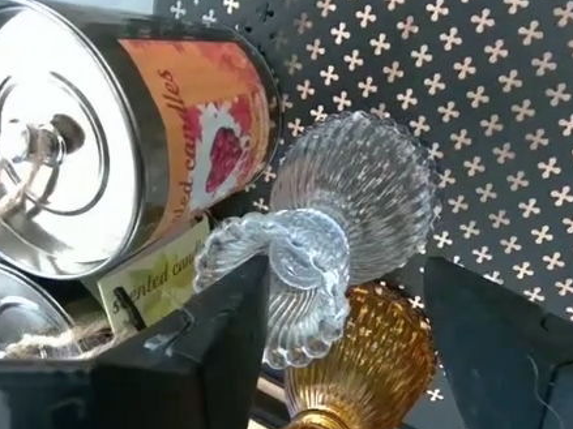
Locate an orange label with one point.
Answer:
[179,102]

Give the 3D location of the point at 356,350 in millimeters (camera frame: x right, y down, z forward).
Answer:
(26, 49, 151)

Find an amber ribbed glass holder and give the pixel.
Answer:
(362,344)

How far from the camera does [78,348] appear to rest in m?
0.133

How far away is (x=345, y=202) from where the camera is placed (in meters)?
0.130

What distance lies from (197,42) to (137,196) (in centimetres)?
5.6

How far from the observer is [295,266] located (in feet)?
0.380

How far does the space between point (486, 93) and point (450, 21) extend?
2.6 centimetres

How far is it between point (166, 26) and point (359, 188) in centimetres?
7.8

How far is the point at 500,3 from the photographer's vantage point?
12.6 centimetres

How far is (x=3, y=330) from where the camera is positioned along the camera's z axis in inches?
6.17

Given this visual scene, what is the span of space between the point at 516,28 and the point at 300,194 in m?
0.085

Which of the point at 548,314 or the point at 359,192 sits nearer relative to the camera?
the point at 548,314

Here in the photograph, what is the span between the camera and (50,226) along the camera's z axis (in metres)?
0.132

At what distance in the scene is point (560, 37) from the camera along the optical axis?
122 millimetres

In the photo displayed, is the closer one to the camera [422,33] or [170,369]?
[170,369]

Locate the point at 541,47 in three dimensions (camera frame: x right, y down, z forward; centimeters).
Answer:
(7.9, -5.2, 12.5)

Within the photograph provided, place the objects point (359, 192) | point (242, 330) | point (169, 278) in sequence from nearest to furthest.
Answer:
point (242, 330), point (359, 192), point (169, 278)

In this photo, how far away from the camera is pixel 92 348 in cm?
13.4
